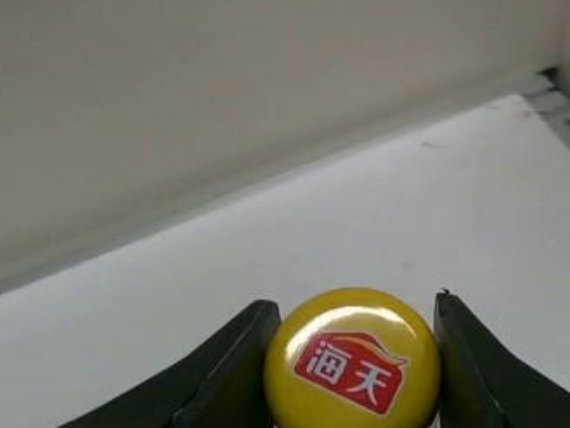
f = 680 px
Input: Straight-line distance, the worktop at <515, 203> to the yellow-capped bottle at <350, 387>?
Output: 49.1cm
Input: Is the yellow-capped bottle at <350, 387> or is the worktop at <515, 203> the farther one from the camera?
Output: the worktop
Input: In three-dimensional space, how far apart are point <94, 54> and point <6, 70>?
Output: 6.0cm
